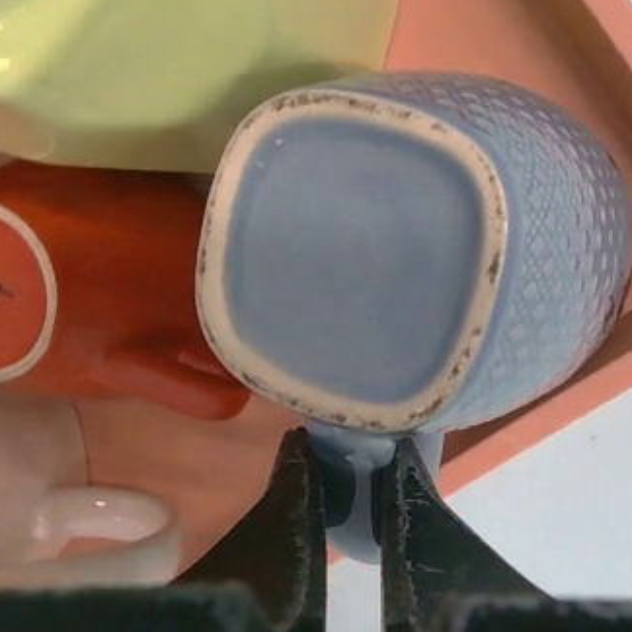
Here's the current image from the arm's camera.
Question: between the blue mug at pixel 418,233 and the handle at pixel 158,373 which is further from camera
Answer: The handle

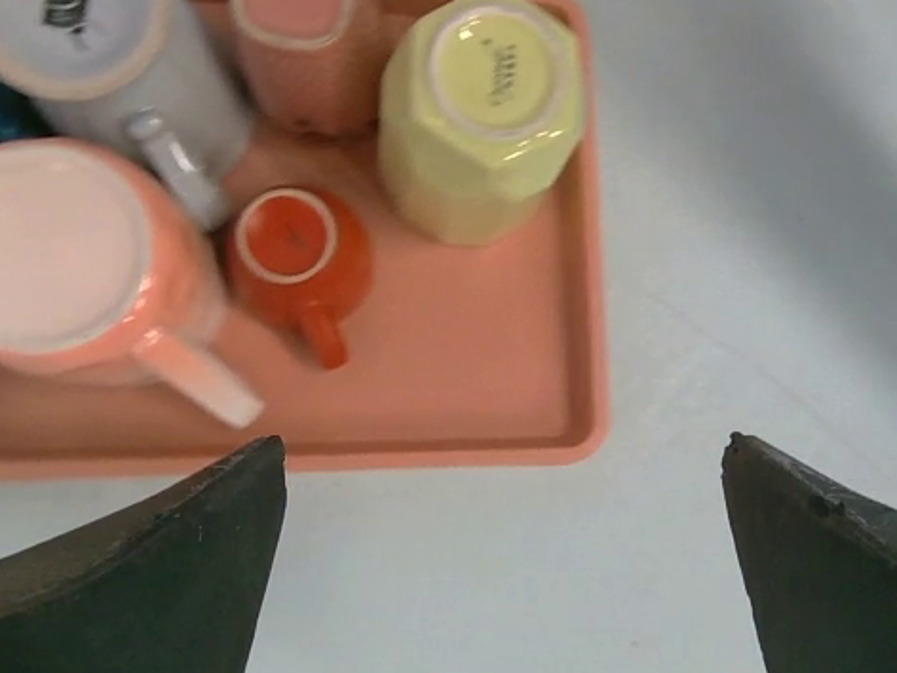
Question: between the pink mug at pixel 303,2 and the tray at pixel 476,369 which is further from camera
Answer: The tray

